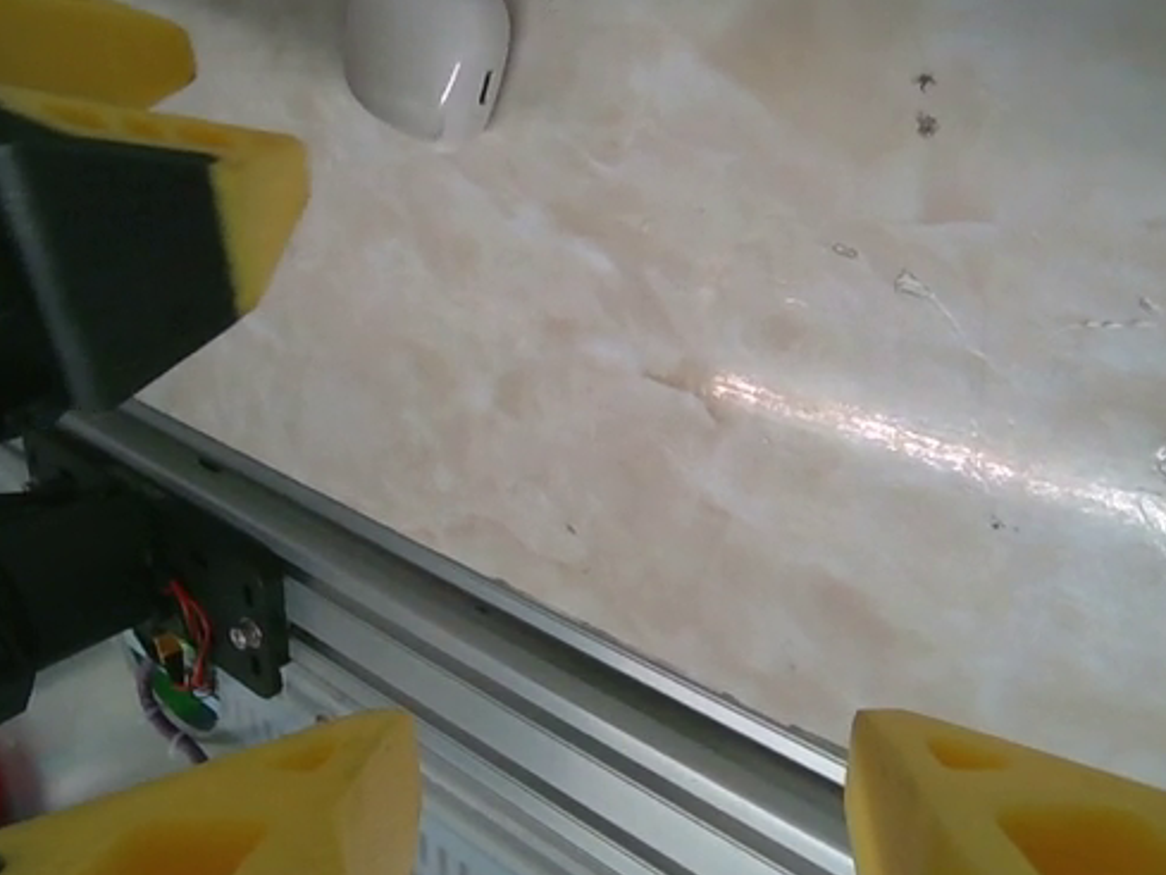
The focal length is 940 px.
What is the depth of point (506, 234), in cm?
25.3
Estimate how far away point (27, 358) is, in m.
0.17
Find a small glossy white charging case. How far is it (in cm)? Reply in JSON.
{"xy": [428, 27], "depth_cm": 22.3}
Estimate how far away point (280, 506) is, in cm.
36.7
